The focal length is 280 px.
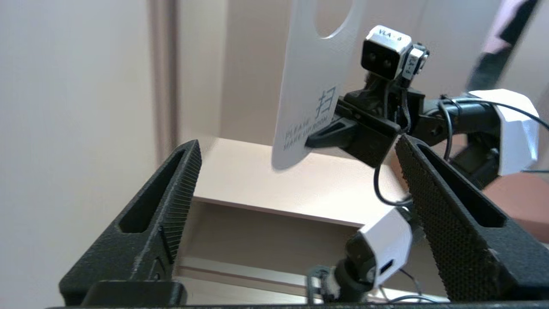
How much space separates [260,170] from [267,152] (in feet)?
0.50

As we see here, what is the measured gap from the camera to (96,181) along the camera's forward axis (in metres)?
0.54

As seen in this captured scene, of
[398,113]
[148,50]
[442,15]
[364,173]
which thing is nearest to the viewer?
[398,113]

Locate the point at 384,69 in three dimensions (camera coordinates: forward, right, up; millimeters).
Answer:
(345, 136, 110)

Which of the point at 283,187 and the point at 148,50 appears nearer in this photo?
the point at 148,50

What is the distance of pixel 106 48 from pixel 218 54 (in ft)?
2.09

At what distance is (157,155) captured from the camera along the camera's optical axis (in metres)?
0.77

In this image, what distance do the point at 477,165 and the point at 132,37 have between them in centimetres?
69.4

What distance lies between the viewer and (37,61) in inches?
14.96

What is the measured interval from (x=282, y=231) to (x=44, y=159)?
1097 millimetres

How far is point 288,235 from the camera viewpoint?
1.35 metres

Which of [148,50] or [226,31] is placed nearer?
[148,50]

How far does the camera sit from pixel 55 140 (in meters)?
0.43

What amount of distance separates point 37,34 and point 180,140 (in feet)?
1.55

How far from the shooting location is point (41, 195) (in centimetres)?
41.8

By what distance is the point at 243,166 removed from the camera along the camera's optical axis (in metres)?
1.17

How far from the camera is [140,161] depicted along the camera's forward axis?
688mm

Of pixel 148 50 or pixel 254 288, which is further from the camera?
pixel 254 288

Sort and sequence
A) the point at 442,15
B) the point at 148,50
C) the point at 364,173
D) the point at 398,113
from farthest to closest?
1. the point at 364,173
2. the point at 442,15
3. the point at 148,50
4. the point at 398,113

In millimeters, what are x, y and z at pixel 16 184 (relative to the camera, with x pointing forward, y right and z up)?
(378, -350, -35)

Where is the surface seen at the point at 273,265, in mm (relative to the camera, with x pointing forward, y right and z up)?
(1209, -5, -462)

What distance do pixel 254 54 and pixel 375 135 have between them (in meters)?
0.94

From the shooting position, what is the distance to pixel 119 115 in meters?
0.58
